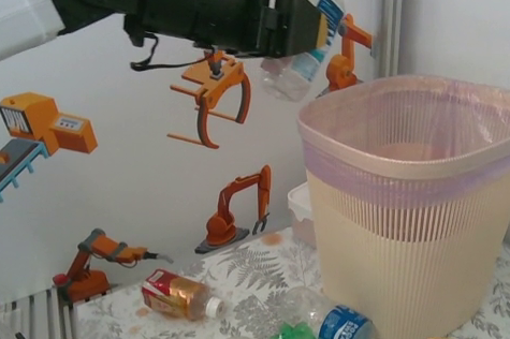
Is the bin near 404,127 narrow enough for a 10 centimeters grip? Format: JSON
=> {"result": false}
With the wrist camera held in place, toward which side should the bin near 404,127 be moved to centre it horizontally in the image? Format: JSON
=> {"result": "left"}
